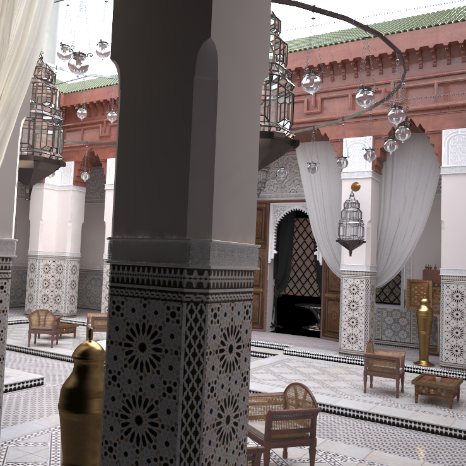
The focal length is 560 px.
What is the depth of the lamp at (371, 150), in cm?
359.1
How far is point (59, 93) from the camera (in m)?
4.123
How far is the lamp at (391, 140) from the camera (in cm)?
328.0
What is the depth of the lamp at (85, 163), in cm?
509.9
